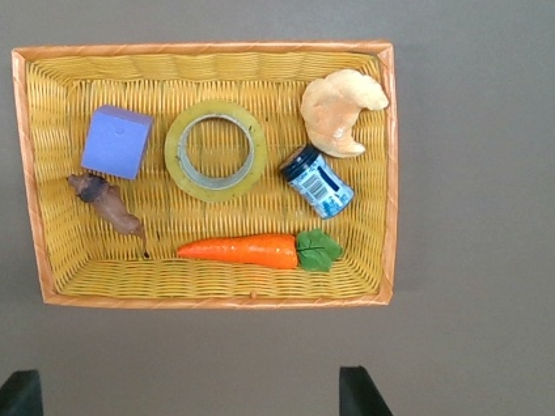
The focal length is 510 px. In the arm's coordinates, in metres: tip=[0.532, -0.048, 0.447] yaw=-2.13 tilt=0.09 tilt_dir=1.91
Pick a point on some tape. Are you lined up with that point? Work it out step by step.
Tape: at (210, 189)
Where the gripper would land: (232, 176)
Gap right in the picture ≈ -0.024 m
Gap up in the picture ≈ -0.011 m
Picture right, in the arm's axes = (cos(yaw), sin(yaw)) = (cos(-2.13), sin(-2.13)) = (-0.531, -0.848)
Picture up, in the arm's axes = (-sin(yaw), cos(yaw)) = (0.848, -0.531)
Move = gap right × picture right + gap up × picture up = -0.024 × (-0.531, -0.848) + (-0.011) × (0.848, -0.531) = (0.003, 0.026) m
Target = tip + move = (0.532, -0.048) + (0.003, 0.026) = (0.535, -0.022) m
Distance to move = √(0.003² + 0.026²) = 0.026 m
Lined up (within 0.02 m)? 0.026 ≥ 0.02, so no
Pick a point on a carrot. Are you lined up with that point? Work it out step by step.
Carrot: at (267, 249)
Where the gripper would land: (232, 176)
Gap right in the picture ≈ 0.040 m
Gap up in the picture ≈ -0.085 m
Picture right, in the arm's axes = (cos(yaw), sin(yaw)) = (cos(-2.13), sin(-2.13)) = (-0.531, -0.848)
Picture up, in the arm's axes = (-sin(yaw), cos(yaw)) = (0.848, -0.531)
Move = gap right × picture right + gap up × picture up = 0.040 × (-0.531, -0.848) + (-0.085) × (0.848, -0.531) = (-0.093, 0.011) m
Target = tip + move = (0.532, -0.048) + (-0.093, 0.011) = (0.439, -0.037) m
Distance to move = √((-0.093)² + 0.011²) = 0.094 m
Lined up (within 0.02 m)? 0.094 ≥ 0.02, so no
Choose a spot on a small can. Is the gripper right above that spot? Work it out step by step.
Small can: at (305, 170)
Where the gripper would land: (232, 176)
Gap right in the picture ≈ 0.080 m
Gap up in the picture ≈ 0.009 m
Picture right, in the arm's axes = (cos(yaw), sin(yaw)) = (cos(-2.13), sin(-2.13)) = (-0.531, -0.848)
Picture up, in the arm's axes = (-sin(yaw), cos(yaw)) = (0.848, -0.531)
Move = gap right × picture right + gap up × picture up = 0.080 × (-0.531, -0.848) + 0.009 × (0.848, -0.531) = (-0.035, -0.073) m
Target = tip + move = (0.532, -0.048) + (-0.035, -0.073) = (0.497, -0.121) m
Distance to move = √((-0.035)² + (-0.073)²) = 0.081 m
Lined up (within 0.02 m)? 0.081 ≥ 0.02, so no
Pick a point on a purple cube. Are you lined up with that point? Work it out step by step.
Purple cube: at (119, 131)
Where the gripper would land: (232, 176)
Gap right in the picture ≈ -0.116 m
Gap up in the picture ≈ 0.054 m
Picture right, in the arm's axes = (cos(yaw), sin(yaw)) = (cos(-2.13), sin(-2.13)) = (-0.531, -0.848)
Picture up, in the arm's axes = (-sin(yaw), cos(yaw)) = (0.848, -0.531)
Move = gap right × picture right + gap up × picture up = -0.116 × (-0.531, -0.848) + 0.054 × (0.848, -0.531) = (0.107, 0.070) m
Target = tip + move = (0.532, -0.048) + (0.107, 0.070) = (0.639, 0.022) m
Distance to move = √(0.107² + 0.070²) = 0.128 m
Lined up (within 0.02 m)? 0.128 ≥ 0.02, so no
